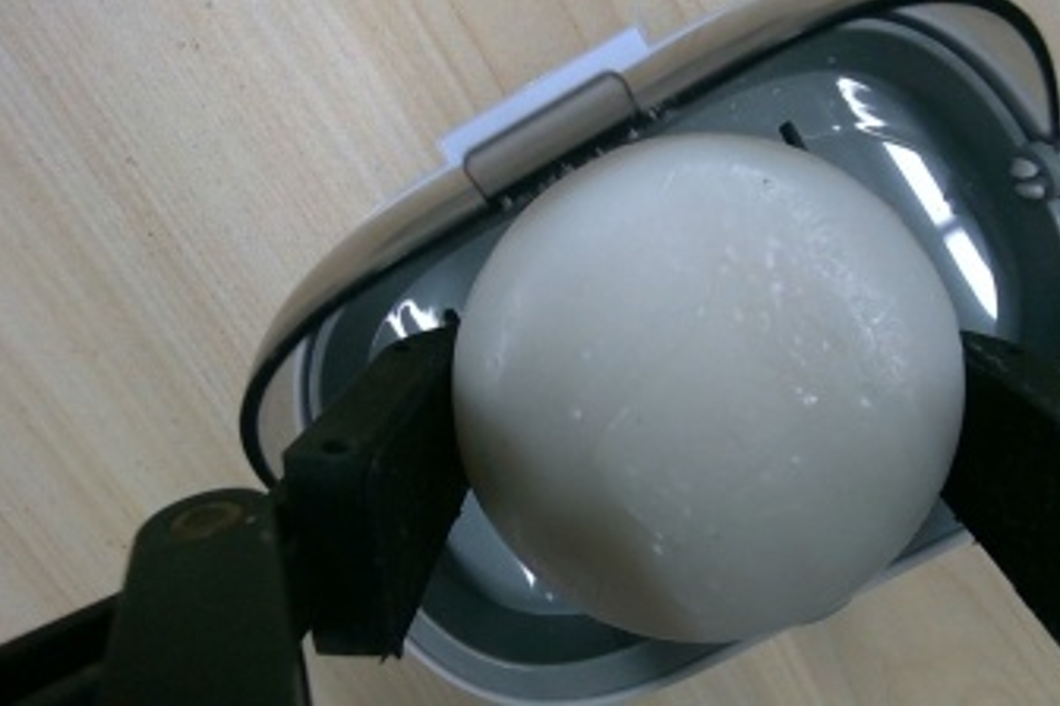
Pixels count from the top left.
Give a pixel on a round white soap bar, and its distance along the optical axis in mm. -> x=711, y=376, 69 millimetres
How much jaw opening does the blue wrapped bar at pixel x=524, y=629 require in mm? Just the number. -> No blue wrapped bar in this image.
